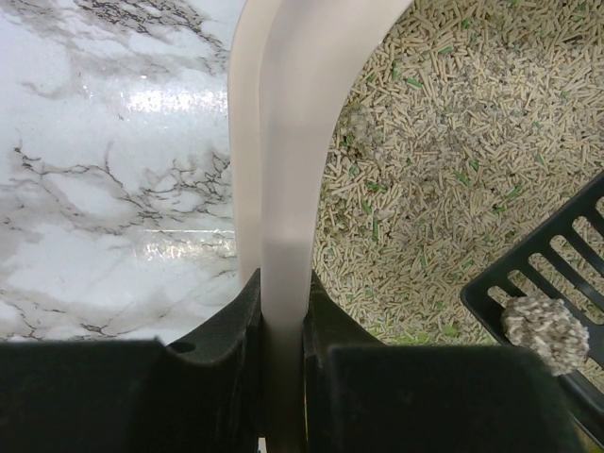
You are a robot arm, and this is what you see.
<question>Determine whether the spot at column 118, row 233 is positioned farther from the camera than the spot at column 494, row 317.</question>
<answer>Yes</answer>
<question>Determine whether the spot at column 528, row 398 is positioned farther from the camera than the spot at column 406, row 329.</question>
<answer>No</answer>
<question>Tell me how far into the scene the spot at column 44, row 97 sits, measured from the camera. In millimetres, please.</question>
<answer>214 mm</answer>
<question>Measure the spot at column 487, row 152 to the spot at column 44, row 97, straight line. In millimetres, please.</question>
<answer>261 mm</answer>
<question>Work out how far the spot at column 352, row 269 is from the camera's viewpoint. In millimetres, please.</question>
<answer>240 mm</answer>
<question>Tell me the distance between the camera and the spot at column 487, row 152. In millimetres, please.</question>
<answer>215 mm</answer>
